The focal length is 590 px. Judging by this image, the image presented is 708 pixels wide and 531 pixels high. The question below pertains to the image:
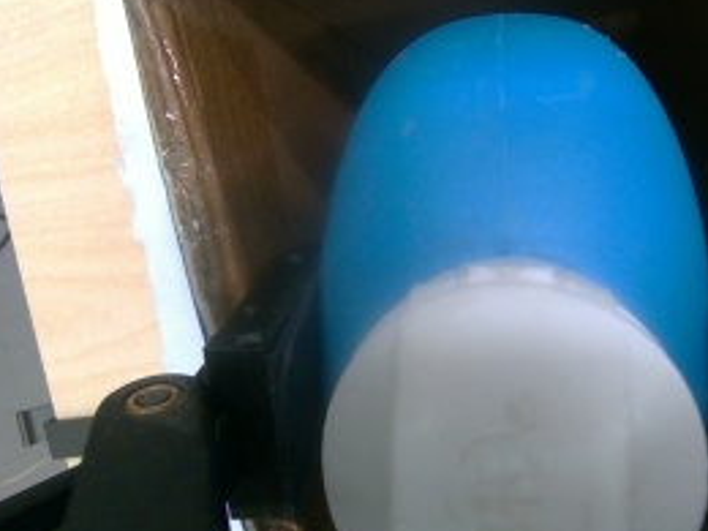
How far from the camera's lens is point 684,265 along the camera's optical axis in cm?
6.9

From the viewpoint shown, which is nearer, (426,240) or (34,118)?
(426,240)

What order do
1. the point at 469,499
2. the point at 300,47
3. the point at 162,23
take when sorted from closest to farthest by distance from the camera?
1. the point at 469,499
2. the point at 162,23
3. the point at 300,47

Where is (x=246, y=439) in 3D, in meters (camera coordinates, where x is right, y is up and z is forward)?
(-0.012, -0.020, 0.073)

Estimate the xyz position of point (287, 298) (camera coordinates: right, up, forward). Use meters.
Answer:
(-0.008, -0.004, 0.080)

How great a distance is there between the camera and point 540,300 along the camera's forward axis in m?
0.056

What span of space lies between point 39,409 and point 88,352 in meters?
0.077

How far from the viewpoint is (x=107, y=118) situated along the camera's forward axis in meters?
0.299

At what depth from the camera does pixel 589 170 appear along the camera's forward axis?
0.067 metres

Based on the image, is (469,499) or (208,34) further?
(208,34)

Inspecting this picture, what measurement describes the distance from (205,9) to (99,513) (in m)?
0.074

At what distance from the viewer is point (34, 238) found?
0.330 meters

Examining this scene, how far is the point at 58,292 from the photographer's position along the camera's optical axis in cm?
33.2

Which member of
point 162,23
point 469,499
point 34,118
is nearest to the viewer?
point 469,499

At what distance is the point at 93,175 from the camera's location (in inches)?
12.15

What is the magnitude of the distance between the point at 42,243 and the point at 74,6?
0.391 ft

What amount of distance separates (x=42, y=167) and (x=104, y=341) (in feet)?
0.306

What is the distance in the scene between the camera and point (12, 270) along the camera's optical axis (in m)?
1.237

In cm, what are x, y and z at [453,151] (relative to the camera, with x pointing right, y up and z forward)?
(1.2, 1.4, 7.1)

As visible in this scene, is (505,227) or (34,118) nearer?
(505,227)

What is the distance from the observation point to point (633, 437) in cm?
5.1

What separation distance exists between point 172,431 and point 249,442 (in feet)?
0.036
